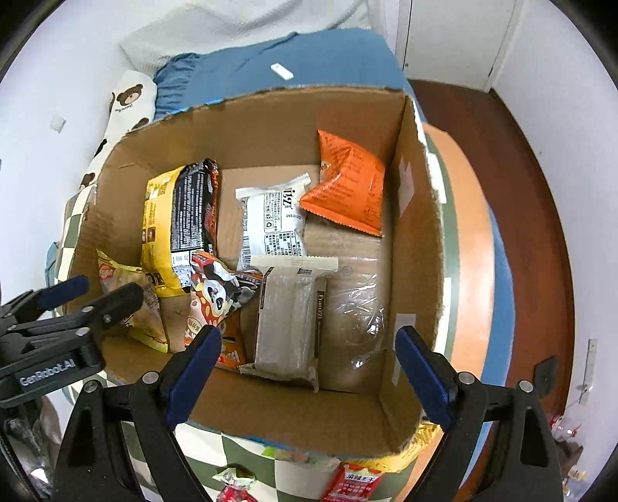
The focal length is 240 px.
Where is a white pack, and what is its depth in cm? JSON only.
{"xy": [270, 220], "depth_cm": 22.1}
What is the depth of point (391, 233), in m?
0.229
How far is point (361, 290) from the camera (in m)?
0.220
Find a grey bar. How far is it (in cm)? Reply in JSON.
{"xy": [290, 320], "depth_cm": 19.6}
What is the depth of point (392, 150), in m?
0.207
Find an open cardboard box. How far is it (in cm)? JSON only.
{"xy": [417, 270], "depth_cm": 15.0}
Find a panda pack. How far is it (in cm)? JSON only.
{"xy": [212, 301], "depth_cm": 21.0}
